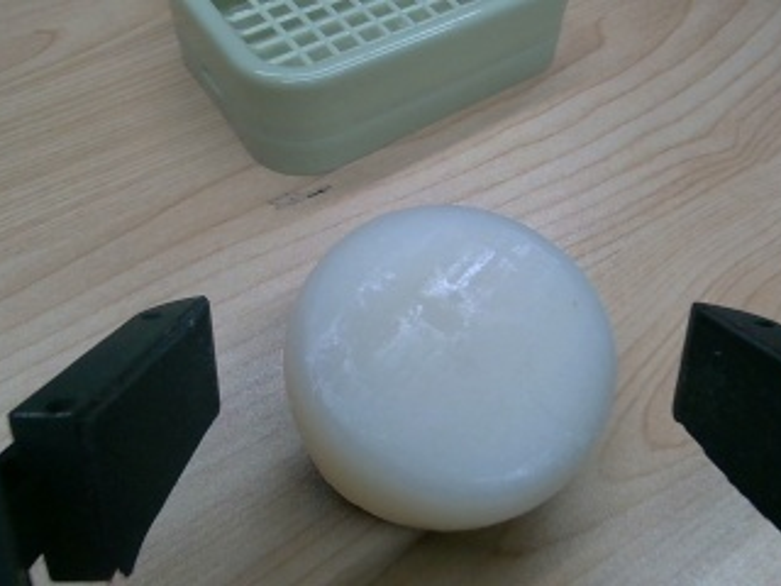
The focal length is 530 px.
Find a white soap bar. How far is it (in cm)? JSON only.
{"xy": [450, 365], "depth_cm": 9.6}
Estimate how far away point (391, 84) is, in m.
0.156
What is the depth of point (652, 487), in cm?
12.3
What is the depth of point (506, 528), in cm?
11.7
